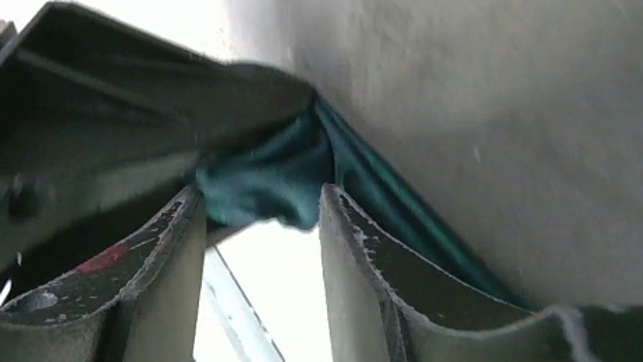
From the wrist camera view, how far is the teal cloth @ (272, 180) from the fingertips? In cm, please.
0.5 cm
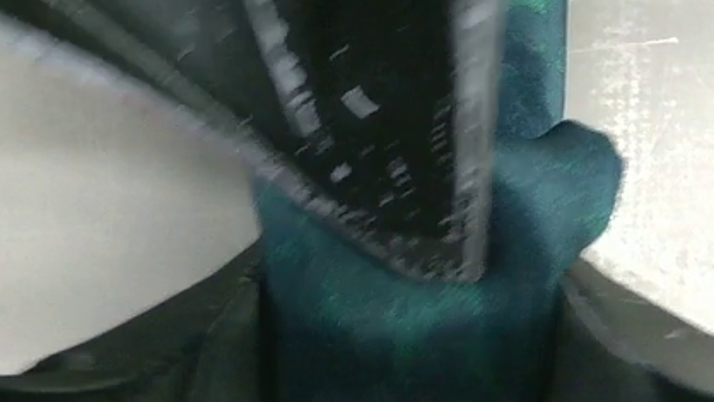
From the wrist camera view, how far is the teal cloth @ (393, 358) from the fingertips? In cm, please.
4.1 cm
